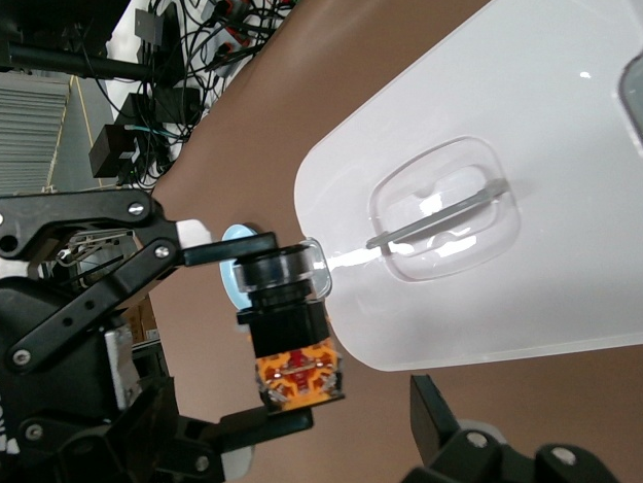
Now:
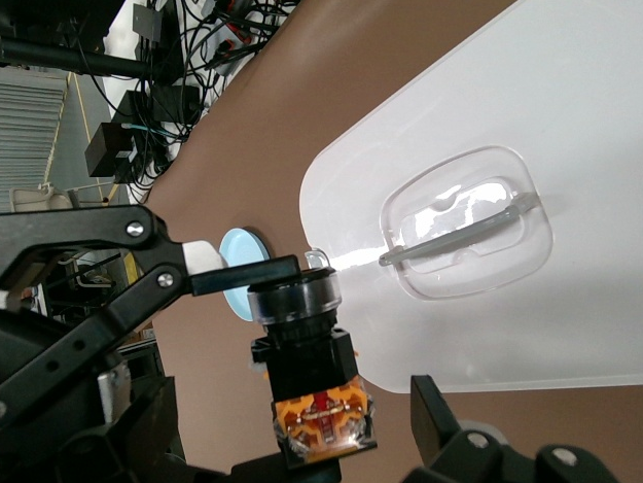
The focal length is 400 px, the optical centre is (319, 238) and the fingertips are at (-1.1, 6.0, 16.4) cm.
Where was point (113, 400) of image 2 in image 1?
[118, 353]
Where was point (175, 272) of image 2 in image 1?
[170, 245]
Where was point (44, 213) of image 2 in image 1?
[60, 195]
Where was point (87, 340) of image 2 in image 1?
[97, 301]
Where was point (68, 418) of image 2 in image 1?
[81, 367]
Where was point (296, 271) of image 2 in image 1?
[275, 245]
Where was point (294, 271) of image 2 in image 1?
[273, 245]
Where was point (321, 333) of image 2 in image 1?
[296, 299]
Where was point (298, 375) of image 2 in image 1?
[276, 335]
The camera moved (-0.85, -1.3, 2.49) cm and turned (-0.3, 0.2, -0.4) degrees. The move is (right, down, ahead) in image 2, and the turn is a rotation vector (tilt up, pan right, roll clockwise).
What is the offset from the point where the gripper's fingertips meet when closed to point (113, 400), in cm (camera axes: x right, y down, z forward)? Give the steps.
In image 1: (118, 353)
Lens distortion: small
With the camera's turn undone = (118, 353) rotated by (0.3, -0.2, 0.4) degrees = (116, 350)
Shift in y = 350 - 400 = -50 px
Pixels from centre = 350 - 238 = 112 px
Depth = (focal length * move down - pixels from centre * move ahead) / shift = (400 * (-1.3) - 112 * 2.49) / (-50) = (-520 - 278.88) / (-50) = -798.88 / (-50) = 16.0 cm
Right of the camera = (x - centre x) * depth / focal length = (113 - 319) * 16.0 / 400 = -8.2 cm
Down from the camera = (y - centre y) * depth / focal length = (400 - 238) * 16.0 / 400 = 6.5 cm
From the fingertips = (right, down, depth) - fingertips = (-8.2, 6.5, 16.0) - (-1.1, 6.0, 16.4) = (-7.1, 0.5, -0.4) cm
Is that point where the fingertips would close? no
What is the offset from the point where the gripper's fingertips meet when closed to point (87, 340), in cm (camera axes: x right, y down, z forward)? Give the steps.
In image 1: (97, 301)
Lens distortion: small
With the camera's turn undone = (97, 301) rotated by (0.3, -0.2, 0.4) degrees = (95, 297)
Shift in y = 297 - 340 = -43 px
Pixels from centre = 297 - 238 = 59 px
Depth = (focal length * move down - pixels from centre * move ahead) / shift = (400 * (-1.3) - 59 * 2.49) / (-43) = (-520 - 146.91) / (-43) = -666.91 / (-43) = 15.5 cm
Right of the camera = (x - centre x) * depth / focal length = (87 - 319) * 15.5 / 400 = -9.0 cm
Down from the camera = (y - centre y) * depth / focal length = (340 - 238) * 15.5 / 400 = 4.0 cm
From the fingertips = (right, down, depth) - fingertips = (-9.0, 4.0, 15.5) - (-1.1, 6.0, 16.4) = (-7.9, -2.0, -0.9) cm
Is that point where the fingertips would close? no
